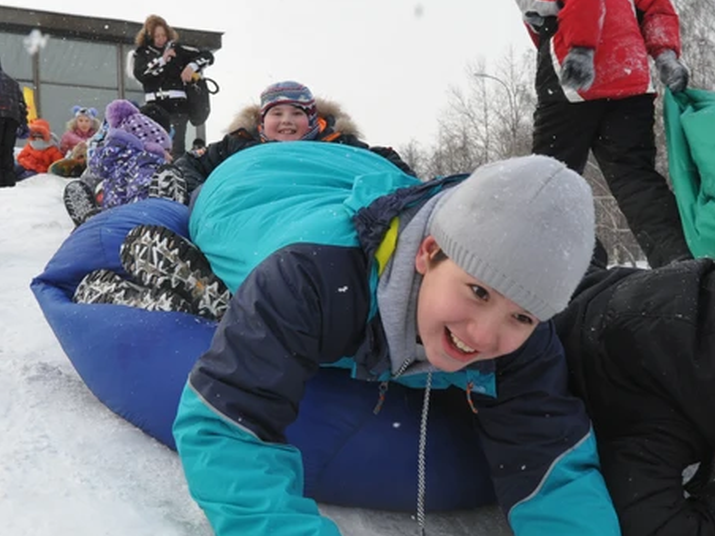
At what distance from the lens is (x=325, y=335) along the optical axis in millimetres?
1597

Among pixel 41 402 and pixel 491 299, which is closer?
pixel 491 299

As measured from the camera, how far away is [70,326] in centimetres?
220

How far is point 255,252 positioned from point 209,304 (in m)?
0.21

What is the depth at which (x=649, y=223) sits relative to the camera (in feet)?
11.5

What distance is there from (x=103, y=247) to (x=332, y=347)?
1.00 m

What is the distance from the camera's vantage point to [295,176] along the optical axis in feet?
7.22

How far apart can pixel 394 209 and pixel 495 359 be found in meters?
0.33

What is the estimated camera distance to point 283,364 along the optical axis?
151cm

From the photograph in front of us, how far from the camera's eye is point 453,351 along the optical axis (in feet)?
5.02

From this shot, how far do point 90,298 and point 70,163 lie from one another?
6906 millimetres

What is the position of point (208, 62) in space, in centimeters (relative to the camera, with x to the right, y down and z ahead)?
(-114, -157, 753)

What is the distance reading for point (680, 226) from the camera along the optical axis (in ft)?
11.2

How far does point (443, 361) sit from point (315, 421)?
1.08ft

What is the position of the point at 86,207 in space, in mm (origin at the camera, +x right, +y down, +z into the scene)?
(-1470, -320, 5337)

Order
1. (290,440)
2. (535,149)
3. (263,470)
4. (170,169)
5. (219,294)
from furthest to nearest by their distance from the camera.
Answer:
(170,169) > (535,149) > (219,294) > (290,440) > (263,470)

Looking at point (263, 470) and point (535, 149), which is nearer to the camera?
point (263, 470)

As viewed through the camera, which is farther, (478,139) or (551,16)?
(478,139)

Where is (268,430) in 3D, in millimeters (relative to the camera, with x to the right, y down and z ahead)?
(-139, 256, 1490)

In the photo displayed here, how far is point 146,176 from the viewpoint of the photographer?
4.48 metres

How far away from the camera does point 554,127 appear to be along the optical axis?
368 cm

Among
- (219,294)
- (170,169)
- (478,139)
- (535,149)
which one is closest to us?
(219,294)

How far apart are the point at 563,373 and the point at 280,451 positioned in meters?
0.60
